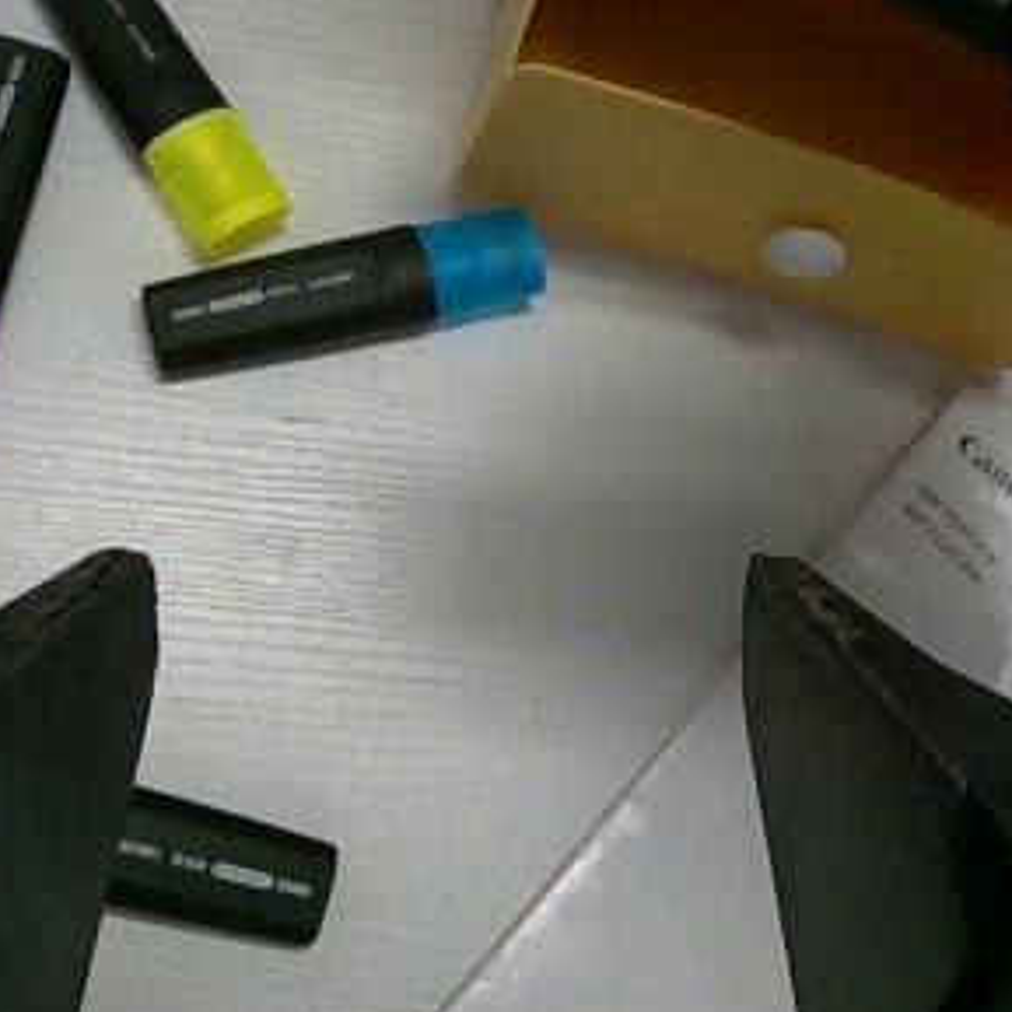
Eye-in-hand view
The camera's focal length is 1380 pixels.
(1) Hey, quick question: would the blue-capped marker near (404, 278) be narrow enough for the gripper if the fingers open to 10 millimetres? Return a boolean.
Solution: false
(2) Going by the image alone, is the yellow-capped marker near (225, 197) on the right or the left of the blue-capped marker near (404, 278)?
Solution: left
